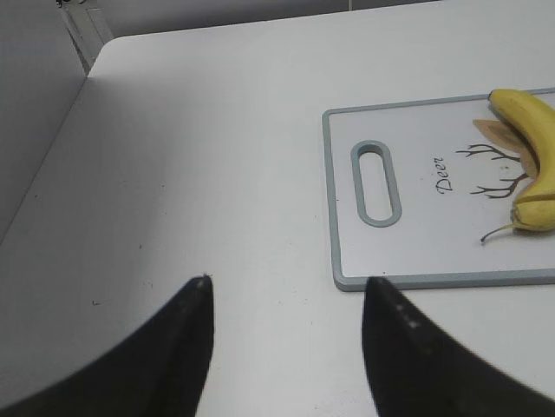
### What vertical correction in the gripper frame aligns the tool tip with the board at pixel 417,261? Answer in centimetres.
10.9 cm down

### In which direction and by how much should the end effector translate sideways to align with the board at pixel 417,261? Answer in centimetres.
11.3 cm to the right

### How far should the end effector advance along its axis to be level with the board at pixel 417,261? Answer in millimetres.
215 mm

